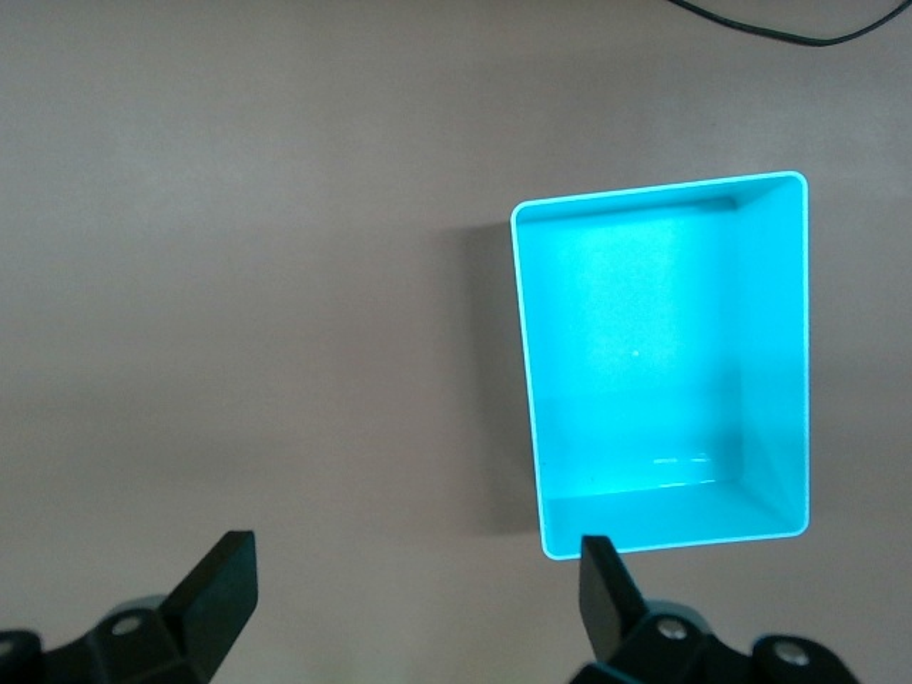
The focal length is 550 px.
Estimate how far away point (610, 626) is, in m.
0.118
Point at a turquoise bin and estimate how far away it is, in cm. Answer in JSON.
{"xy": [663, 295], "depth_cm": 55.3}
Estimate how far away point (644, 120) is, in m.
0.524
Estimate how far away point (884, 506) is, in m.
0.580
